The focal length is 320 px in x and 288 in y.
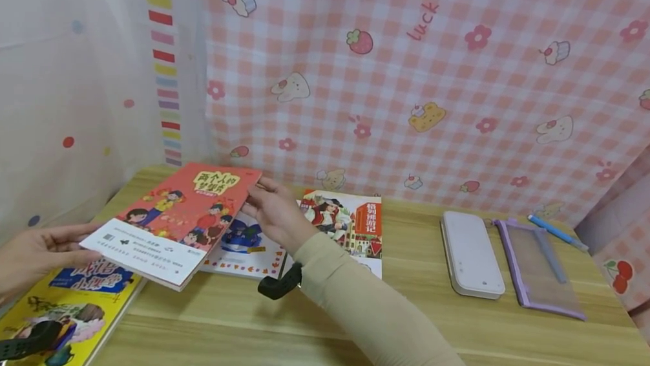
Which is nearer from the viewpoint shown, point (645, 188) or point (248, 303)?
point (248, 303)

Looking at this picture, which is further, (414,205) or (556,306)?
(414,205)

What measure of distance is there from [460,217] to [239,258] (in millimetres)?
448

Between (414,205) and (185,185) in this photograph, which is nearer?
(185,185)

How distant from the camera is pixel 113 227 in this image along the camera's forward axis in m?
0.505

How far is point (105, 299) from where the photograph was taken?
49.3cm

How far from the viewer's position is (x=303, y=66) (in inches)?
21.66

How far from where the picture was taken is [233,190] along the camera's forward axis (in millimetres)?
555

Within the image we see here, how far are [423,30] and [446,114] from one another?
17.0 cm

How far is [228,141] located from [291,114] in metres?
0.138

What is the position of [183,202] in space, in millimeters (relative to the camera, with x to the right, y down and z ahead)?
(-231, 35, 553)

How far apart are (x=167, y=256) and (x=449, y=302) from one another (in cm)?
46.1

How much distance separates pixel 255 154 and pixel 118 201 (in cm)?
28.1

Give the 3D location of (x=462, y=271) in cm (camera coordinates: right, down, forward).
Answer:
(24.9, 17.8, 57.5)

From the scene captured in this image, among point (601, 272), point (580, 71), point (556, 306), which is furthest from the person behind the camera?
point (601, 272)

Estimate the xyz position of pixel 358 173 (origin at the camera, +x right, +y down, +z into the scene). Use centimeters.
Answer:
(7.6, -2.4, 71.5)

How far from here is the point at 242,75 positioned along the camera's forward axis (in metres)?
0.544

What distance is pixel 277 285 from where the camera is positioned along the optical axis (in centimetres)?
45.0

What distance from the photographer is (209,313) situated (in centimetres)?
51.0

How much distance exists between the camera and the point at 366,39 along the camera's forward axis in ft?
1.706

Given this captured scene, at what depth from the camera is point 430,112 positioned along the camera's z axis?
22.81 inches

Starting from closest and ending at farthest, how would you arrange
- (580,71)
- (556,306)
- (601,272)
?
1. (580,71)
2. (556,306)
3. (601,272)

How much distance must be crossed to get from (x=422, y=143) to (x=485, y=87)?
160 millimetres
